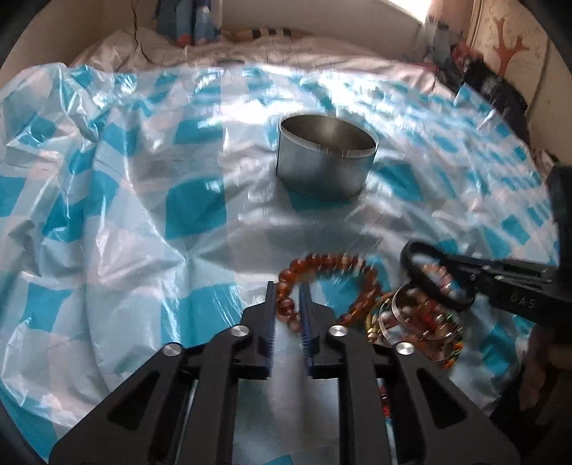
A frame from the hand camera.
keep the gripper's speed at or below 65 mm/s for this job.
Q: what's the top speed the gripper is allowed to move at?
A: the gripper can move at up to 65 mm/s.
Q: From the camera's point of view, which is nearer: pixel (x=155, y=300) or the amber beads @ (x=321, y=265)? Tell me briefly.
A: Of pixel (x=155, y=300) and the amber beads @ (x=321, y=265), nearest the camera position is pixel (x=155, y=300).
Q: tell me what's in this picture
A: a dark gripper reaches toward some beaded jewelry lying on a shiny blue and white sheet, with a silver metal container behind it and another dark device at the right.
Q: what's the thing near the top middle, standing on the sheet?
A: a silver metal container
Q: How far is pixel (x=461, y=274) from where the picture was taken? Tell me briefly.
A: The camera sees pixel (x=461, y=274) at a depth of 135 millimetres.
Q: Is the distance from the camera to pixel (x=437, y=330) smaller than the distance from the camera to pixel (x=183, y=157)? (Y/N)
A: Y
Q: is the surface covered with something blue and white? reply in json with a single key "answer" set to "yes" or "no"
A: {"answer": "yes"}
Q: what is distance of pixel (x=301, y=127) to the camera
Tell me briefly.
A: From where the picture was taken, pixel (x=301, y=127) is about 217 millimetres away.
